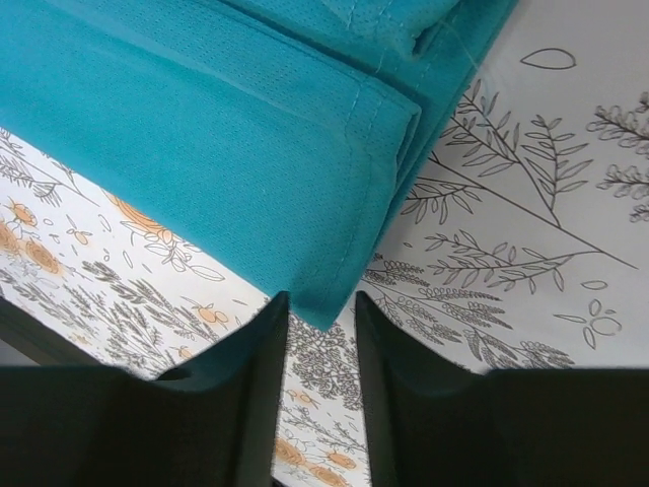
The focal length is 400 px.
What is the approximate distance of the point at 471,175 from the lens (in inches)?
4.65

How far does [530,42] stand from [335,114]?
0.163ft

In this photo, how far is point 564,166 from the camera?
10.7cm

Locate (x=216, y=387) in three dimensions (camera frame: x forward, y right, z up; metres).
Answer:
(0.061, -0.017, -0.021)

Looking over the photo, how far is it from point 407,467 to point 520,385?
36mm

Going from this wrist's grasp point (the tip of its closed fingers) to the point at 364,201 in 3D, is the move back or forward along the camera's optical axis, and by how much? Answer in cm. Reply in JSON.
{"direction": "back", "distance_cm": 2.3}

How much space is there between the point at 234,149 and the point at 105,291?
182mm

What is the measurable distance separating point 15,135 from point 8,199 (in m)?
0.082

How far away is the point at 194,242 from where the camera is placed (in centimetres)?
16.9

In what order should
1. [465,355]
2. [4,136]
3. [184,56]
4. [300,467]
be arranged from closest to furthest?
[184,56] → [465,355] → [4,136] → [300,467]

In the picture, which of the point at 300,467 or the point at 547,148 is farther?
the point at 300,467

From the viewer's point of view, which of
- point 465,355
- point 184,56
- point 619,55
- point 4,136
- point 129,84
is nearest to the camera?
point 619,55

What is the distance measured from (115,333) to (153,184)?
0.618 ft

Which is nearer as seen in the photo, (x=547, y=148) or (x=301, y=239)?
(x=547, y=148)

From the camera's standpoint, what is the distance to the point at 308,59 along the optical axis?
0.348 ft

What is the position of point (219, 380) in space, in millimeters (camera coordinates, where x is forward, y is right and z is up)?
(68, -18, -23)

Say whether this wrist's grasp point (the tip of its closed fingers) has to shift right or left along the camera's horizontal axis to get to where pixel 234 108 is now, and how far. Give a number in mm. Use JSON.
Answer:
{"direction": "left", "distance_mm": 28}

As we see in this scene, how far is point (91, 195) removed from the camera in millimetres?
204

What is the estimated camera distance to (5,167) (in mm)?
222

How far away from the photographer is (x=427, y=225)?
135mm

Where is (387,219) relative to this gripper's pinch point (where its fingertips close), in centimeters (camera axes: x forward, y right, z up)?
(-1.8, 2.2, 2.8)

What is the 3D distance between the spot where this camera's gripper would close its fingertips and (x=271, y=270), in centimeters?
2.4

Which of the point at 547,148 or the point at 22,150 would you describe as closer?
the point at 547,148

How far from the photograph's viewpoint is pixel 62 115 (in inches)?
6.38

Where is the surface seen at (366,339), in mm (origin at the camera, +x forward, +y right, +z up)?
(106, 11, -24)

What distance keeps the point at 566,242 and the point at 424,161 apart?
1.94 inches

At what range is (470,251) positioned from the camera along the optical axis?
0.134 m
